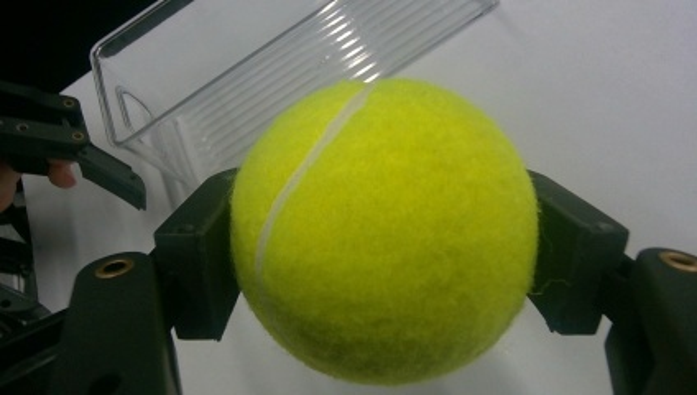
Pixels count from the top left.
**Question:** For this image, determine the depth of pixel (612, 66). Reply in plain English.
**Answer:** Around 20.6 centimetres.

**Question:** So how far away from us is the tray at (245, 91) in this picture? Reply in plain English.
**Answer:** The camera is 28.2 centimetres from the tray at (245, 91).

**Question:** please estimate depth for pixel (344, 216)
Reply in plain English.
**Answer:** 6.6 centimetres.

